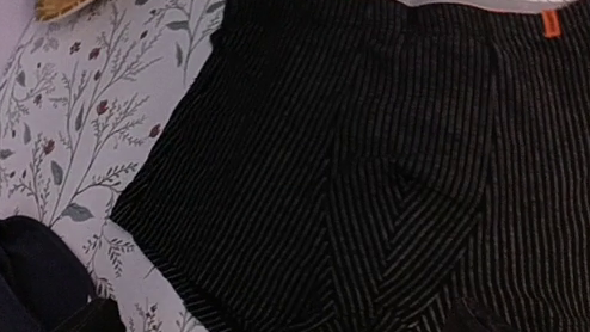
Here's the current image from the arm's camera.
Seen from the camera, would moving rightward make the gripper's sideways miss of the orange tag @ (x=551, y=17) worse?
no

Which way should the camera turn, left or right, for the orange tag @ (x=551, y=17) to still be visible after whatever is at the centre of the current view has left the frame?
right

